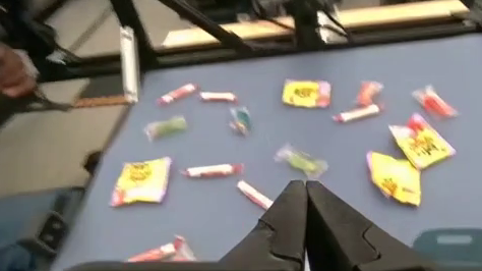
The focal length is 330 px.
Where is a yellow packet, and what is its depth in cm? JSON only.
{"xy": [307, 94], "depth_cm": 59.6}
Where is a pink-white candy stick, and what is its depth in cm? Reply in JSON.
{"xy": [255, 196], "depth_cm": 44.7}
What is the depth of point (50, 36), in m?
0.728
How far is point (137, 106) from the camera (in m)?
0.648
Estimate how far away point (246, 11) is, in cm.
272.1
